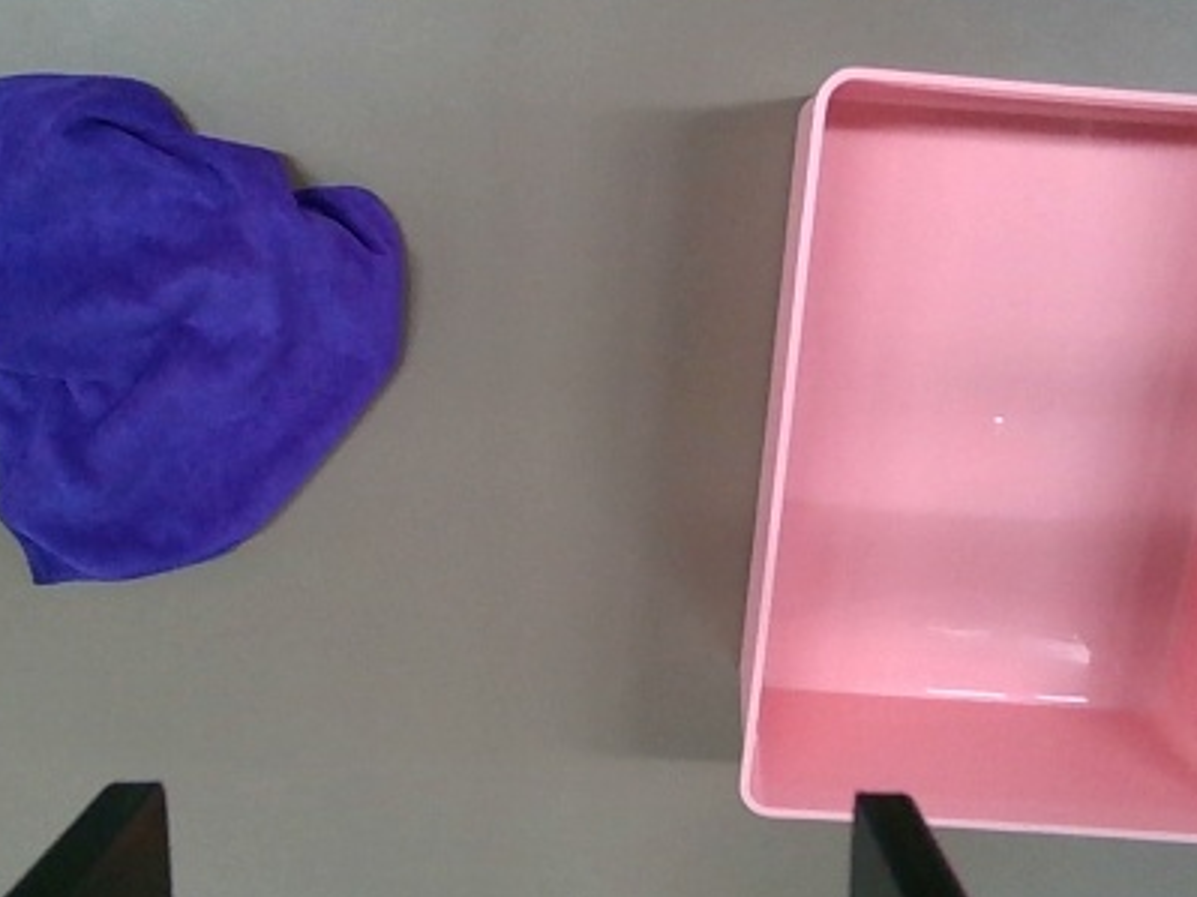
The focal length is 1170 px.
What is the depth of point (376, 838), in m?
0.639
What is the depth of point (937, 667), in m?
0.606
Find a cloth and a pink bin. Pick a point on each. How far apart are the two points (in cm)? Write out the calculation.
Cloth: pixel (181, 319), depth ~ 55.5 cm
Pink bin: pixel (1087, 325), depth ~ 55.9 cm
Offset across the image ~ 43.6 cm
Depth offset = 55.9 - 55.5 = 0.4 cm
Distance = sqrt(offset across the image**2 + depth offset**2) = sqrt(43.6**2 + 0.4**2) = 43.6 cm
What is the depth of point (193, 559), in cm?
59.5
